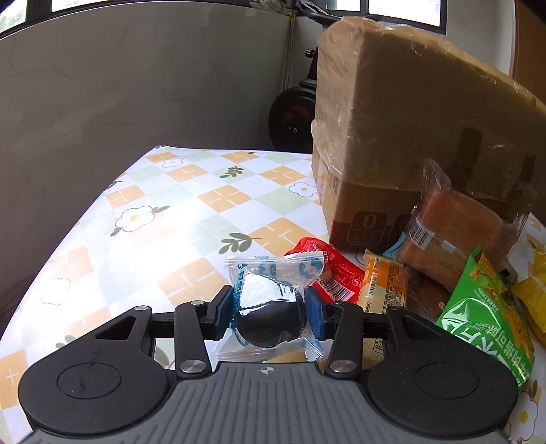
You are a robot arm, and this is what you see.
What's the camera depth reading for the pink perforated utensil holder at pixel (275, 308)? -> Not visible
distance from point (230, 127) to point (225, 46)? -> 46.0 centimetres
